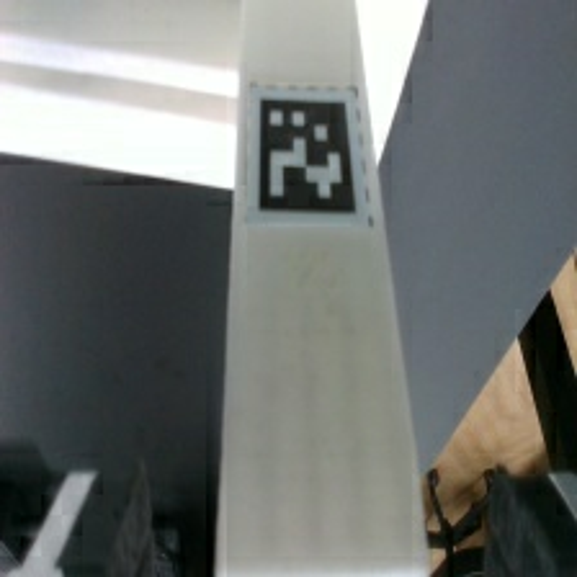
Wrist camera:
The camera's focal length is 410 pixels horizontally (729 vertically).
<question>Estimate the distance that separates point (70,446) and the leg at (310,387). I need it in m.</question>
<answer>Approx. 0.335 metres.</answer>
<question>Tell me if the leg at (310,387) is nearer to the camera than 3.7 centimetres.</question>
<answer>No.</answer>
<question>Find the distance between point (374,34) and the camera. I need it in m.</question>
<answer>Approx. 0.144 metres.</answer>
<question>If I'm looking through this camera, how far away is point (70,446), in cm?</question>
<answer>Approx. 33.8 centimetres.</answer>
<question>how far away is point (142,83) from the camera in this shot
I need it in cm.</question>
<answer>Approx. 14.9 centimetres.</answer>
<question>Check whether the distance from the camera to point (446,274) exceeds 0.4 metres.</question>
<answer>No.</answer>
